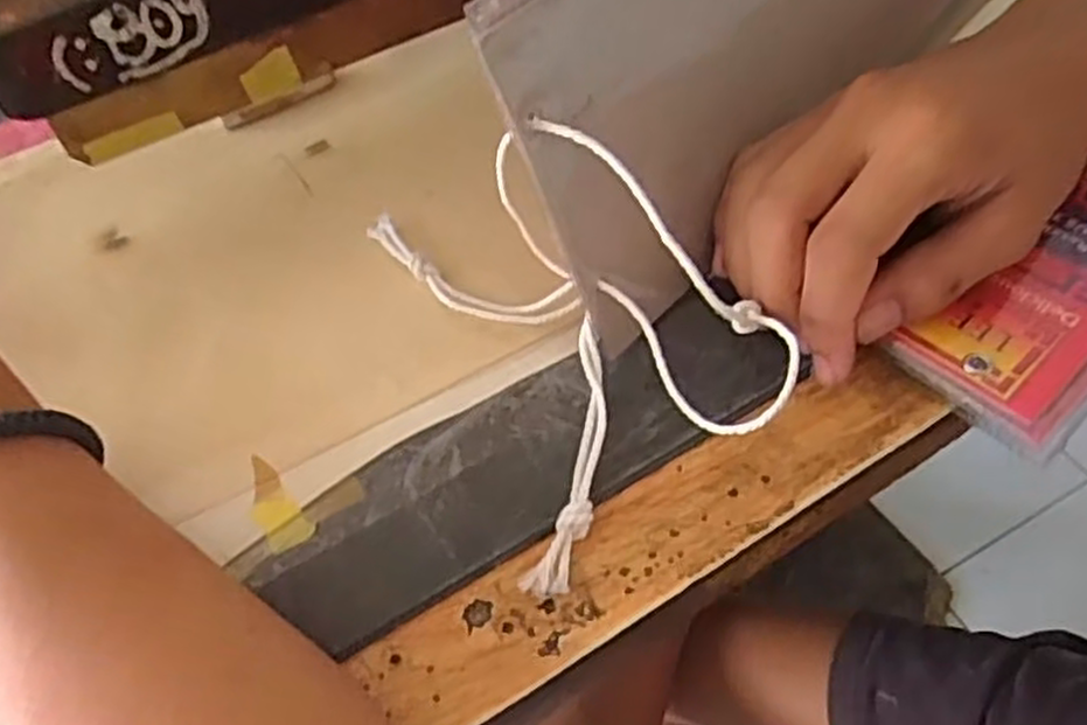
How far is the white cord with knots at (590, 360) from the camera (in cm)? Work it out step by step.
Opposite edges: (502, 131), (756, 433)
True span ≈ 11.5 cm
Span in pixels = √((756 - 502)² + (433 - 131)²) = 395 px
Focal length ≈ 890 px
Depth = focal length · true span / span in pixels = 890 · 11.5 / 395 = 25.9 cm
